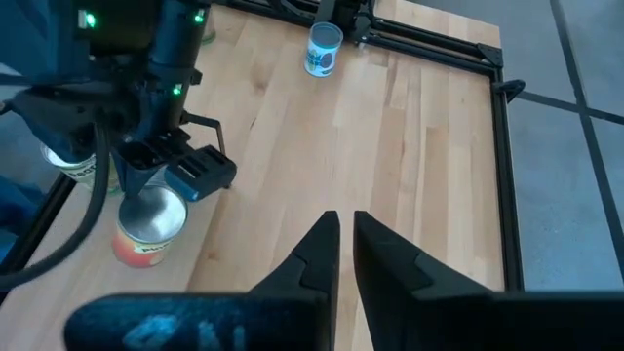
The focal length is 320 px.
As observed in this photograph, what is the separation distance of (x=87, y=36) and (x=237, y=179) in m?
0.38

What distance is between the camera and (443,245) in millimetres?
533

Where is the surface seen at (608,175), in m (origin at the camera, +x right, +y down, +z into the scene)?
(1.647, 0.015, 1.735)

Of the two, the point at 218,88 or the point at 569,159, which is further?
the point at 569,159

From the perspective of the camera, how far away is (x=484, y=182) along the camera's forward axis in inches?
23.58

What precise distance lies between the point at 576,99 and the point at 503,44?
1.873 ft

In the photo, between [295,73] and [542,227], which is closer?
[295,73]

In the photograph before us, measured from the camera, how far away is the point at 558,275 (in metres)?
1.43

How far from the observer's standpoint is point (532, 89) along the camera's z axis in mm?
1954

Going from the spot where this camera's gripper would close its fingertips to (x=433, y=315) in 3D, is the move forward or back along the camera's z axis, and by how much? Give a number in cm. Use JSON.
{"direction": "back", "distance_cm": 5.8}

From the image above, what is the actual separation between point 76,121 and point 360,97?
0.53m

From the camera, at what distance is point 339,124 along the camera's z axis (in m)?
0.61

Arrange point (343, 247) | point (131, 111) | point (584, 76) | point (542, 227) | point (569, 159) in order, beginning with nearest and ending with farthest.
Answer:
1. point (131, 111)
2. point (343, 247)
3. point (542, 227)
4. point (569, 159)
5. point (584, 76)

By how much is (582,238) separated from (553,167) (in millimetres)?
392

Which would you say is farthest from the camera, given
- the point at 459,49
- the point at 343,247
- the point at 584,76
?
the point at 584,76

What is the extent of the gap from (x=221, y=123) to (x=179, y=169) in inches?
13.71

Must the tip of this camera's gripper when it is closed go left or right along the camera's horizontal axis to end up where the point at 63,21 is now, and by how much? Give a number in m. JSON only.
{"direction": "left", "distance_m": 0.131}

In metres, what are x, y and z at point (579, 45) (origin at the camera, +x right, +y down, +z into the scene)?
(1.891, -0.895, 2.208)

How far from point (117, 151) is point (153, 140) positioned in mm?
35

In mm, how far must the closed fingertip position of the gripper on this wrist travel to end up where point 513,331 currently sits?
76

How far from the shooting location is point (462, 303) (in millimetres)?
44

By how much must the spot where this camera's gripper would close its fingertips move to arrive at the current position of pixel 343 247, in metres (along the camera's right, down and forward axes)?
(0.041, 0.102, 0.400)

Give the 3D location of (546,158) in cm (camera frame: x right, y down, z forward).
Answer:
(129.6, -7.7, 172.8)

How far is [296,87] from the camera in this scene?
25.16 inches

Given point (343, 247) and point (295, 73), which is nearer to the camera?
point (343, 247)

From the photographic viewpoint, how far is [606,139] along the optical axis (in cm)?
185.3

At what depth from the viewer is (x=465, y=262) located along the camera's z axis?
524 mm
